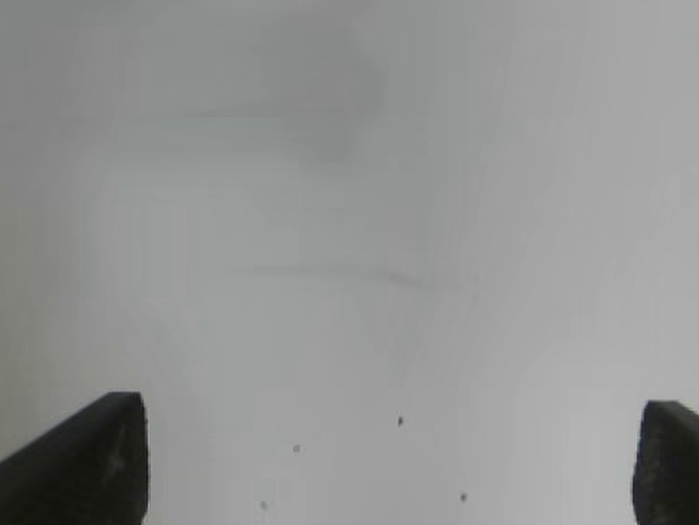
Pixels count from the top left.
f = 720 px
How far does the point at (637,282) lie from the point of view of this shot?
approximately 303 mm
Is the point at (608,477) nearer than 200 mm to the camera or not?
no
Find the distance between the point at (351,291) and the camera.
approximately 314 mm
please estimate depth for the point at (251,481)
approximately 323 mm
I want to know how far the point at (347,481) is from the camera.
approximately 319 mm
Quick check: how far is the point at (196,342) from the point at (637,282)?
approximately 192 mm
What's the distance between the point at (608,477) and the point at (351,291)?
approximately 137 mm
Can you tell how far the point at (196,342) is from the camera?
approximately 322 mm
